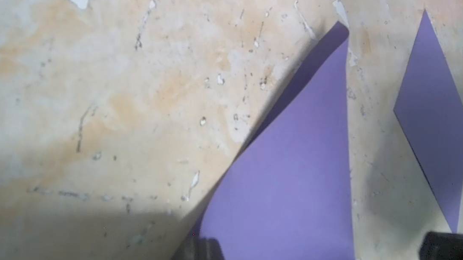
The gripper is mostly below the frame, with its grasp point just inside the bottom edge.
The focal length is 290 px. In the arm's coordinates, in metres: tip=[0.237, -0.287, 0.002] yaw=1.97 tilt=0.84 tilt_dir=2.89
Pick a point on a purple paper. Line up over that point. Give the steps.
Purple paper: at (277, 218)
Where the gripper would land: (198, 248)
Gap right in the image ~ 0.032 m
Gap up in the image ~ 0.007 m
Image right, in the arm's axes = (cos(yaw), sin(yaw)) = (cos(1.97), sin(1.97)) = (-0.389, 0.921)
Image up, in the arm's axes = (-sin(yaw), cos(yaw)) = (-0.921, -0.389)
Move = gap right * image right + gap up * image up = 0.032 * (-0.389, 0.921) + 0.007 * (-0.921, -0.389) = (-0.019, 0.027) m
Target = tip + move = (0.237, -0.287) + (-0.019, 0.027) = (0.218, -0.260) m
Length of the move = sqrt((-0.019)**2 + 0.027**2) = 0.033 m
Lined up before moving (within 0.02 m)? 0.033 >= 0.02, so no
